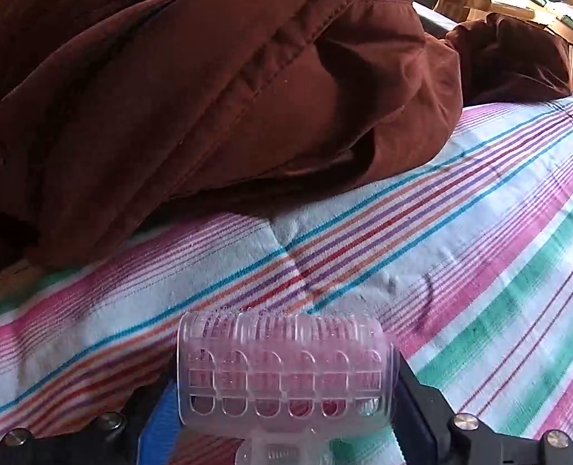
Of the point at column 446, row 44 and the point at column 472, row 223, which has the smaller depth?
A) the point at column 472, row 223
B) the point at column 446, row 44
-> A
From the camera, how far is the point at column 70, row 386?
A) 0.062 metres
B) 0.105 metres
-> B
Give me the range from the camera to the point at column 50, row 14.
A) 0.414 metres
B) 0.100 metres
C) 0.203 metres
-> B
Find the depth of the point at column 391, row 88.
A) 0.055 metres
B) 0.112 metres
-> B
